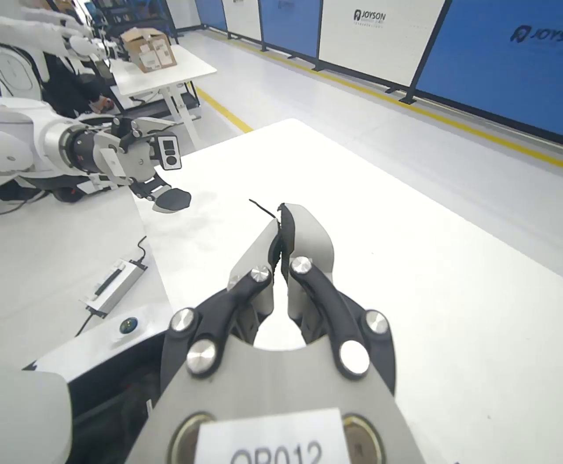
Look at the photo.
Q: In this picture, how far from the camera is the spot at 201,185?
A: Depth: 51 cm.
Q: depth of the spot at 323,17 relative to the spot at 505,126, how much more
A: The spot at 323,17 is farther by 55 cm.
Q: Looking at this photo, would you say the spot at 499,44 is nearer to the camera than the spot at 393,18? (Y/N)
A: Y
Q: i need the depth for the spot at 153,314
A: Approximately 58 cm.
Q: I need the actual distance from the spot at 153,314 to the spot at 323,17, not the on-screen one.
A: roughly 303 cm
